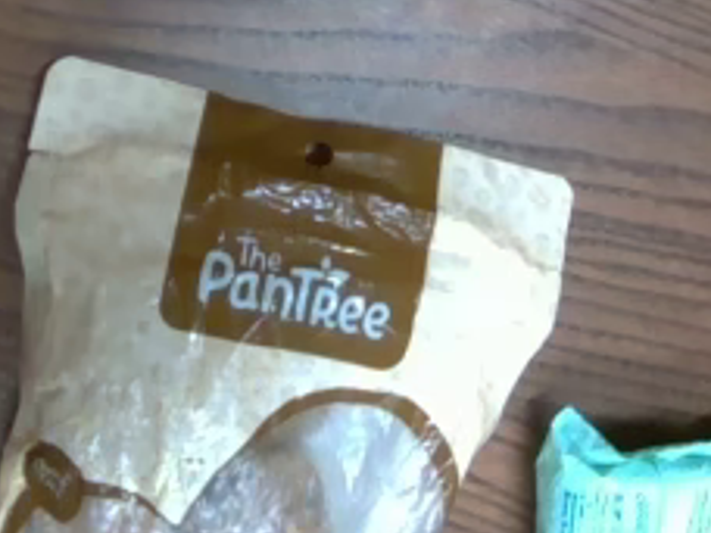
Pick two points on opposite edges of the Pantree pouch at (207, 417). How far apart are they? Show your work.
Physical span ≈ 12.6 cm
Edges: (24, 383), (462, 466)
Span in pixels = √((462 - 24)² + (466 - 383)²) = 446 px
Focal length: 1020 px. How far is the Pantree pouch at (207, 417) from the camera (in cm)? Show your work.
Depth = focal length × physical span / span in pixels = 1020 × 12.6 / 446 = 28.8 cm
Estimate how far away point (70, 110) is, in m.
0.280
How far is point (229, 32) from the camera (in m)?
0.293
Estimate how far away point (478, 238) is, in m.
0.286
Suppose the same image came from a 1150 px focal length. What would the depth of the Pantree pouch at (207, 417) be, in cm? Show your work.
Depth = focal length × physical span / span in pixels = 1150 × 12.6 / 446 = 32.5 cm
